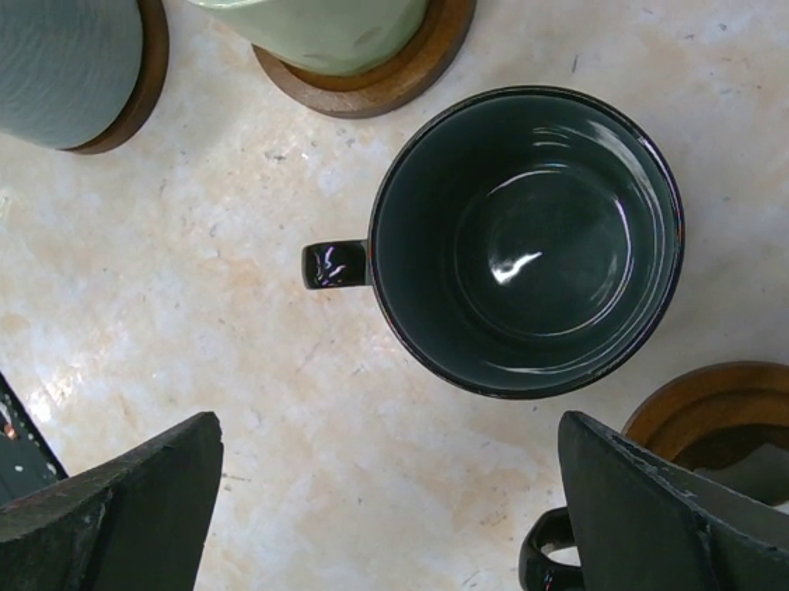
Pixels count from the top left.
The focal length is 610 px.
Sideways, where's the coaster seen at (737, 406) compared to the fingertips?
right: 13.6 cm

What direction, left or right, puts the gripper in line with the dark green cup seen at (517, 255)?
right

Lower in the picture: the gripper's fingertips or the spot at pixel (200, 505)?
the spot at pixel (200, 505)

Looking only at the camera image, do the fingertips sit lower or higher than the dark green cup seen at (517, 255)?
lower

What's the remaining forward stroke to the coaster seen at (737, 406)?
~5.3 cm

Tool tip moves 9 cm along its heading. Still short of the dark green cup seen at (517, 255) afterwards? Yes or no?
yes

